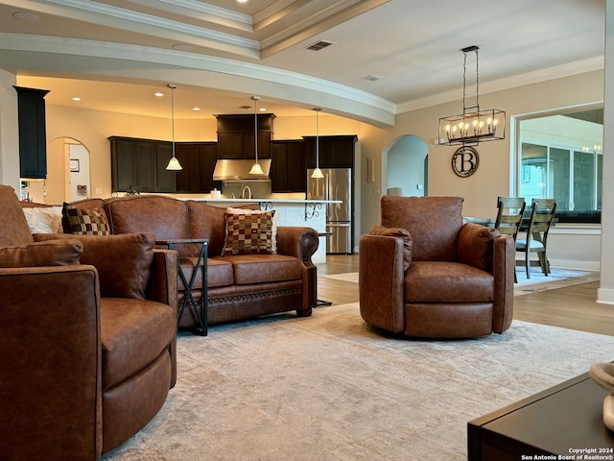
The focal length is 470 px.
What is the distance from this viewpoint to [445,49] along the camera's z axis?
5.88 m

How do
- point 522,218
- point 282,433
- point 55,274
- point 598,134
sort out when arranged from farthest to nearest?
point 598,134, point 522,218, point 282,433, point 55,274

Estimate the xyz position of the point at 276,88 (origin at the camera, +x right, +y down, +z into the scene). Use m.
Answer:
(-0.45, -2.09, 6.89)

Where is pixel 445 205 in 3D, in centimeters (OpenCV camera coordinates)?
(106, -19, 357)

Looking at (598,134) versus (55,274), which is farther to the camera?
(598,134)

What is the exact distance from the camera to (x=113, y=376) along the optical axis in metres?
1.48

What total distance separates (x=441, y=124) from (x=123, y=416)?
758 centimetres

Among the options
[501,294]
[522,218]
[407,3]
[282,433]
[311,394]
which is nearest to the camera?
[282,433]

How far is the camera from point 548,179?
773 centimetres

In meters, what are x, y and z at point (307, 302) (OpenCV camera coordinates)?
(0.00, 0.56, 3.67)

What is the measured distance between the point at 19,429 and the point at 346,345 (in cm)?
189

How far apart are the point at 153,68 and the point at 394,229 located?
4.22 m

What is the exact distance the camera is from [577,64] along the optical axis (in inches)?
251

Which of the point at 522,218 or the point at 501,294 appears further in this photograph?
the point at 522,218

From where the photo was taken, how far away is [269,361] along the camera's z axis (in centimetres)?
256

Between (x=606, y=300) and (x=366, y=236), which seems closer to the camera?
(x=366, y=236)

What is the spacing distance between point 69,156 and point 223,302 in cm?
938

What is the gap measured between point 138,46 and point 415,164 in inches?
256

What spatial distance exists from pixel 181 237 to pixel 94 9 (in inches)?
112

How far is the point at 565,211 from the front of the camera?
711 centimetres

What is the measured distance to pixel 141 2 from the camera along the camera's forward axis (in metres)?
4.82

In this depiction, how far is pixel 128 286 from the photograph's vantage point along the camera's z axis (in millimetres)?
2053

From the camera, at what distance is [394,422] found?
70.7 inches
